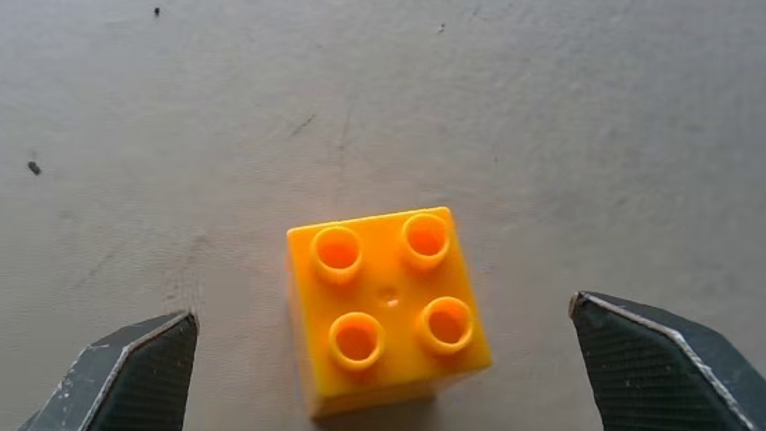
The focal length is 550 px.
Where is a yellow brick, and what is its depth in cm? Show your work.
Pixel: (387, 307)
Edge pixels: (300, 324), (471, 288)
Span in the image = √((471 - 300)² + (324 - 288)²) = 175 px
Actual span ≈ 3.0 cm
Distance = focal length × actual span / span in the image = 550 × 3.0 / 175 = 9.4 cm
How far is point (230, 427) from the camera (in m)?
0.112
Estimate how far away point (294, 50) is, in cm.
14.6
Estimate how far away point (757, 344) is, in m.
0.128
